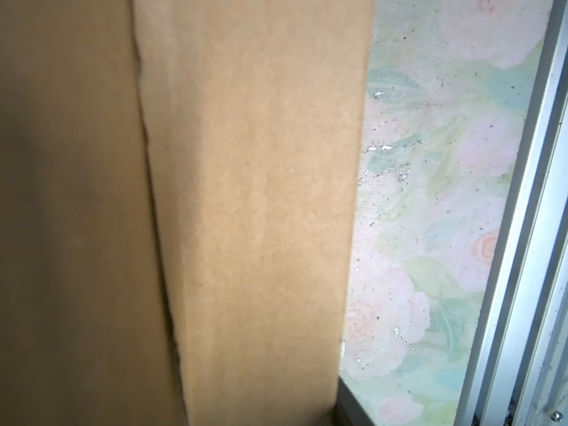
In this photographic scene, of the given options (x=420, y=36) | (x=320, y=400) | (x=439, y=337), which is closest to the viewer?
(x=320, y=400)

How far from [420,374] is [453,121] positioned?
222 millimetres

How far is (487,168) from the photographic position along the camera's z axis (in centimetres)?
23.0

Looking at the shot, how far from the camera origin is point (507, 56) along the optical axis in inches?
8.78

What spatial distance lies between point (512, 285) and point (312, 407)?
26.8cm

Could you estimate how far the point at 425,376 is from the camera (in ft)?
0.81

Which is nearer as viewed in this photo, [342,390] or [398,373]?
[342,390]

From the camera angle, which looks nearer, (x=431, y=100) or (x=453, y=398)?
(x=431, y=100)

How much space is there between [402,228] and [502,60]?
14.3 cm

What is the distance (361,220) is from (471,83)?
0.436 ft

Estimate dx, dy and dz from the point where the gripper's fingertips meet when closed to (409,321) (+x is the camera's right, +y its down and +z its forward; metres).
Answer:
(0.131, 0.041, 0.150)

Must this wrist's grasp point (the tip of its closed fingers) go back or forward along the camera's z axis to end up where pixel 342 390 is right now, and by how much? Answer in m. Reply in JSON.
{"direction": "back", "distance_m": 0.021}

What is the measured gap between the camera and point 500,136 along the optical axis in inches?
8.99

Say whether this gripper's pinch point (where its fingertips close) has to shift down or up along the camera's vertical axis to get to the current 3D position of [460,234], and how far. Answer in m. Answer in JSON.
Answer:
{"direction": "up", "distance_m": 0.039}

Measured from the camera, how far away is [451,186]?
0.755ft

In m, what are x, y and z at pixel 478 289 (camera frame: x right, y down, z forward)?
(0.178, 0.067, 0.239)

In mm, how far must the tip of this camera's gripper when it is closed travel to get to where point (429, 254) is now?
206

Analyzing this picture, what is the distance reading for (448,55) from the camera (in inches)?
8.69

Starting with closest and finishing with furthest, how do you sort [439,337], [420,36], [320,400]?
[320,400] → [420,36] → [439,337]

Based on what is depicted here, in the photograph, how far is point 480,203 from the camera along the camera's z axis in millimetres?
232

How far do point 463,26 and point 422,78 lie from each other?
0.04 m

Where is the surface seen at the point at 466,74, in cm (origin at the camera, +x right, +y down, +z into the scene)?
(14.6, -10.4, 22.3)

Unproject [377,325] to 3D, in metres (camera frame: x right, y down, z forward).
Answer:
(0.090, 0.104, 0.238)

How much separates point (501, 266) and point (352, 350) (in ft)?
0.50

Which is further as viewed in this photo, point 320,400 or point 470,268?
point 470,268

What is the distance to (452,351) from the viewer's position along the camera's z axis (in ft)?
0.80

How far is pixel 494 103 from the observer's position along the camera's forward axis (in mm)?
226
